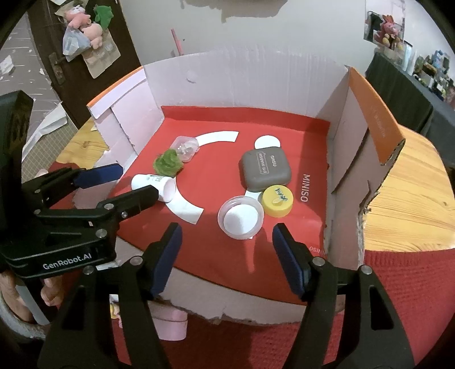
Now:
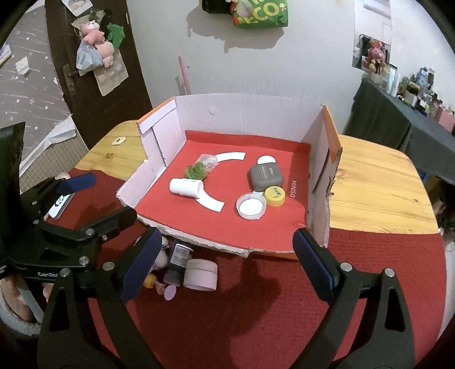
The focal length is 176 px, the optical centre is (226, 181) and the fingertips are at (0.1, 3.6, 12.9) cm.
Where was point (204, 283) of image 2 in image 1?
[167, 336]
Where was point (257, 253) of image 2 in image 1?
[234, 321]
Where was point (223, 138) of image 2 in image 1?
[209, 114]
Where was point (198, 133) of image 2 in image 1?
[177, 109]
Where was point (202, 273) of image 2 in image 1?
[163, 324]
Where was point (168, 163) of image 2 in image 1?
[140, 151]
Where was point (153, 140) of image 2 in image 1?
[115, 124]
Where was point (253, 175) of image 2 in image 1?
[247, 167]
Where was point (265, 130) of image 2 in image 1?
[265, 100]
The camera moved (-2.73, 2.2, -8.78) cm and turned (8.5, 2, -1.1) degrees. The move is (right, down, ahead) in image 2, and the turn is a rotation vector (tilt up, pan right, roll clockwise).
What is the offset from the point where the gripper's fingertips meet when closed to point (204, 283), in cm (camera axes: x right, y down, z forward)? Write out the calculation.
Match in image 1: (167, 336)
Lens distortion: too large to triangulate
Depth by eye ≈ 15.5 cm
Right of the camera ≈ -2.3 cm
Down from the camera ≈ 10.3 cm
From the fingertips = (right, down, depth) - fingertips = (-2.3, 10.3, 15.5) - (0.1, 3.6, 12.9) = (-2.4, 6.7, 2.6) cm
Is that point where the fingertips would close? no
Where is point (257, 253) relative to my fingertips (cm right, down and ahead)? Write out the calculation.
Match in image 1: (234, 321)
Lens distortion: too large to triangulate
Depth by eye ≈ 15.8 cm
Right of the camera ≈ 3.0 cm
Down from the camera ≈ 6.9 cm
From the fingertips = (right, down, depth) - fingertips = (3.0, 6.9, 15.8) - (0.1, 3.6, 12.9) = (2.9, 3.3, 2.9) cm
Is that point where the fingertips would close? no
